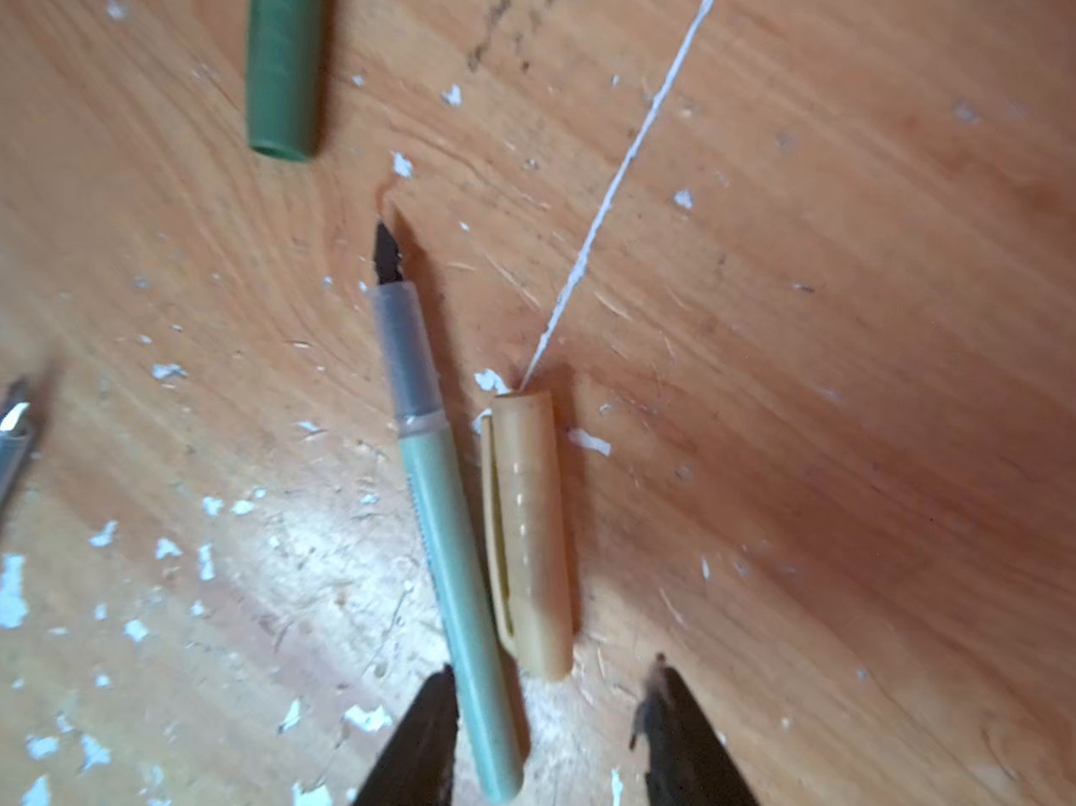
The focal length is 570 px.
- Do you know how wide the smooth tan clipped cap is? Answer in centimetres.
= 1.8
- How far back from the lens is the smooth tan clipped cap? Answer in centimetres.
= 12.4
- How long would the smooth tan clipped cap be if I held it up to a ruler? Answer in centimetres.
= 6.1
